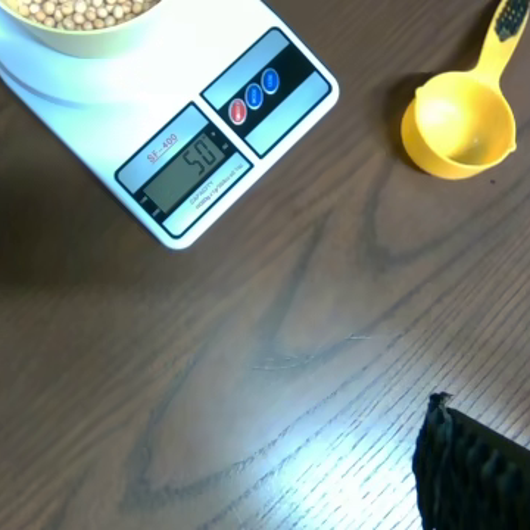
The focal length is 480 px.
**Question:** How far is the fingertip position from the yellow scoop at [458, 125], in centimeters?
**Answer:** Around 29.8 cm

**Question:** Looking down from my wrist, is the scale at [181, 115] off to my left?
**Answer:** Yes

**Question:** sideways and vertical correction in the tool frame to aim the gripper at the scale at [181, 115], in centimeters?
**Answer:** 1.1 cm left / 2.6 cm up

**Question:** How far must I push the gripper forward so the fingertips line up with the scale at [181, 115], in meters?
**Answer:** Around 0.232 m

